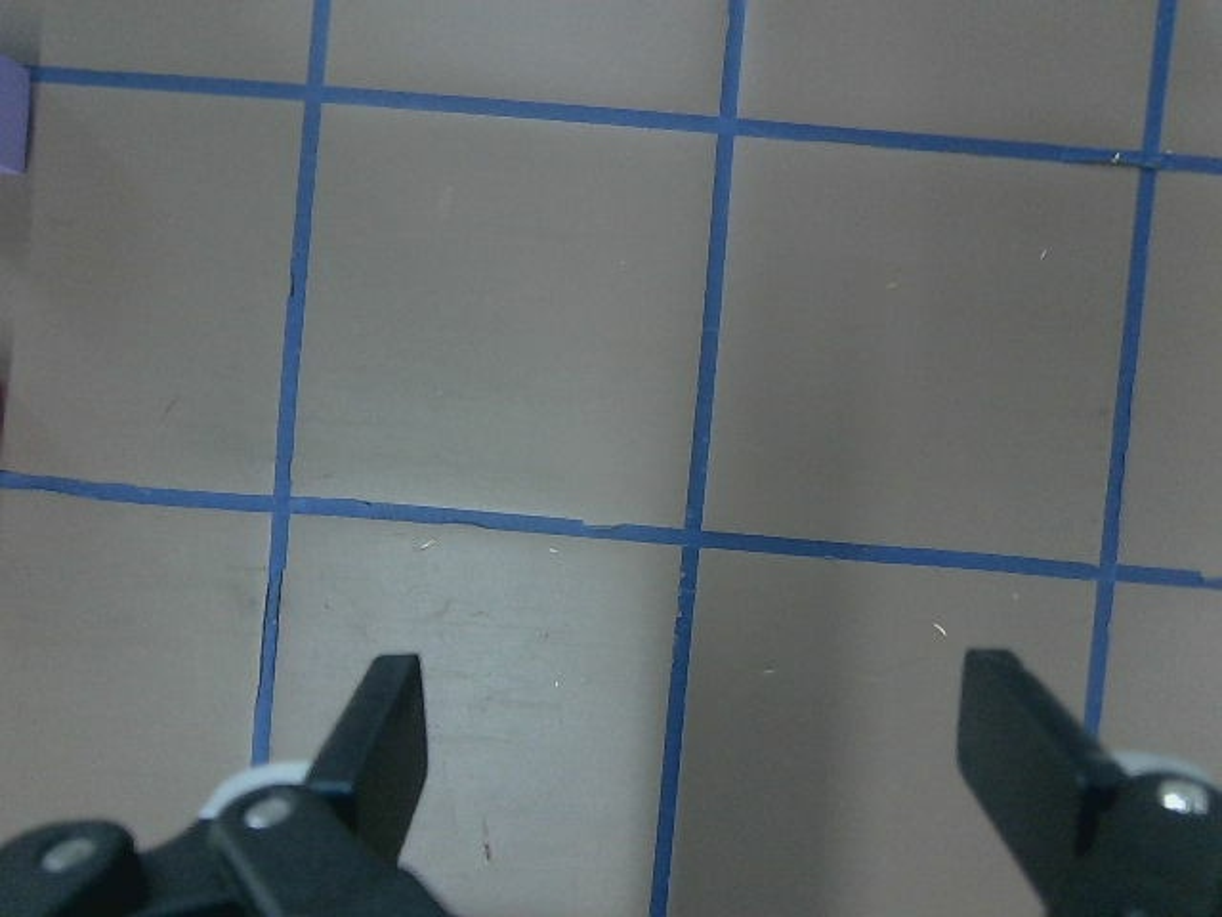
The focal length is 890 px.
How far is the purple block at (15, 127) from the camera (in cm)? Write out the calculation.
Actual span: about 6.1 cm
Edge pixels: (15, 62), (15, 172)
Apparent span = 172 - 62 = 110 px
Distance from the camera = focal length * actual span / apparent span = 890 * 6.1 / 110 = 49.4 cm
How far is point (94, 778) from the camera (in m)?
0.521
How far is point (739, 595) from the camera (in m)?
0.516
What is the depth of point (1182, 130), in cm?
50.9
